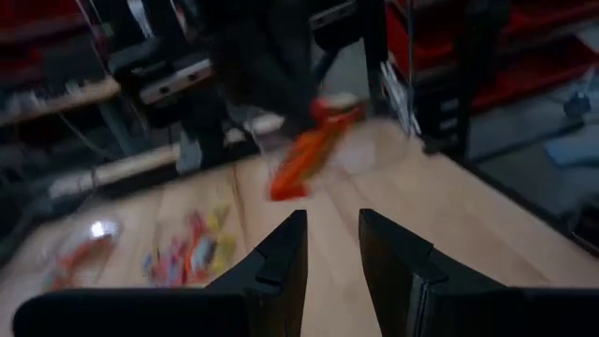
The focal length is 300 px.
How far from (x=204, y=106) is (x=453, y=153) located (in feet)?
1.421

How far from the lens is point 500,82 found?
5.727ft

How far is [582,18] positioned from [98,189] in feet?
7.634

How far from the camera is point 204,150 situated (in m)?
0.600

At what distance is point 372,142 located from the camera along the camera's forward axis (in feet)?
1.854

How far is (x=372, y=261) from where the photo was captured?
0.088 metres

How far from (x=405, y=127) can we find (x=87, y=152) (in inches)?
129.64

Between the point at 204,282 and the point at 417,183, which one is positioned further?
the point at 417,183

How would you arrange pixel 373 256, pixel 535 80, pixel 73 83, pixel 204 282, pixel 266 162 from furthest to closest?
pixel 73 83
pixel 535 80
pixel 266 162
pixel 204 282
pixel 373 256

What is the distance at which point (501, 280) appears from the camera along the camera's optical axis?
11.50 inches

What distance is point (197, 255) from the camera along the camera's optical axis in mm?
381

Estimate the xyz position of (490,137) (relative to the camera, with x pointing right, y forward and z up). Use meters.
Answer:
(1.231, 1.953, 0.220)

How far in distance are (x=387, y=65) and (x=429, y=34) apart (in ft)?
3.592

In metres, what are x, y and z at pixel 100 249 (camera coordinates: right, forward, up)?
(-0.311, 0.464, -0.121)

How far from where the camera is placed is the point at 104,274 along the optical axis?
0.417m

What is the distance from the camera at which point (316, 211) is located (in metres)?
0.437

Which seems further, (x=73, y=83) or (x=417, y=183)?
(x=73, y=83)
